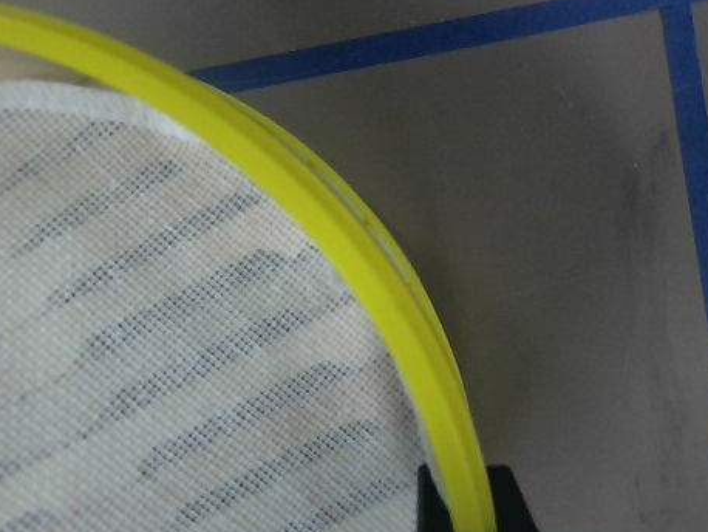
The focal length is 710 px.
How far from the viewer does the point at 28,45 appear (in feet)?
0.451

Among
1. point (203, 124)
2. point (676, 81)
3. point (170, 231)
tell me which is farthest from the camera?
point (676, 81)

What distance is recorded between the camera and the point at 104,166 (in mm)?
170

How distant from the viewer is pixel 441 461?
0.131m

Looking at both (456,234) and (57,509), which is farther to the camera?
(456,234)

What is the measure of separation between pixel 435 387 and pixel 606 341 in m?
0.119

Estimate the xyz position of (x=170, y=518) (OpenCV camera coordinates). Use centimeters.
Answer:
(-4.5, 6.2, 18.2)

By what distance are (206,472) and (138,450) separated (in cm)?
1.8

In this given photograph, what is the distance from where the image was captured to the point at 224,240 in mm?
171

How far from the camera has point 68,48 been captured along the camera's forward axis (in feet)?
0.444

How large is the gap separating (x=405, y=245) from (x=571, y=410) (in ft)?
0.254

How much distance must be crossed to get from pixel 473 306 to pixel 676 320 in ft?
0.216

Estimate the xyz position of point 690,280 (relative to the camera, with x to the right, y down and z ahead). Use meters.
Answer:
(0.109, 0.005, 0.224)

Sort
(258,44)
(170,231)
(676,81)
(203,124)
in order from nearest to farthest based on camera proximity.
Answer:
(203,124), (170,231), (676,81), (258,44)

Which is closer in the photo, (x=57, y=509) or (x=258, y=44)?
(x=57, y=509)

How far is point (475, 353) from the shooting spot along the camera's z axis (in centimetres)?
23.6

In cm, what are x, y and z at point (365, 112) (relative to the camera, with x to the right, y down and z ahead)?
(0.4, -5.1, 23.6)

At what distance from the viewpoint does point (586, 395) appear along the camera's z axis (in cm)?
23.1

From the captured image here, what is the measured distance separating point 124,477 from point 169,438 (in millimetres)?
15

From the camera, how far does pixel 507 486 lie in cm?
14.5

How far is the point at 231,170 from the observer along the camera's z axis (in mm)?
163

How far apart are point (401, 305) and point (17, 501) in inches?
4.74
